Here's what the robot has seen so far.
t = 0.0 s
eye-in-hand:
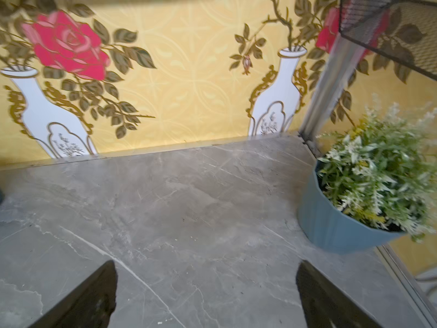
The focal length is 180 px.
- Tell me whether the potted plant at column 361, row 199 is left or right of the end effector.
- Right.
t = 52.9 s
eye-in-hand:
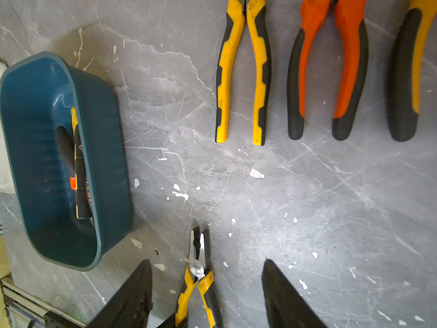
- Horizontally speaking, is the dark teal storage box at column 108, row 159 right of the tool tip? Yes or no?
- No.
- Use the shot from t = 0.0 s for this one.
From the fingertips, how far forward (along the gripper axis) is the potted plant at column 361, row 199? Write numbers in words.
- Twelve centimetres.
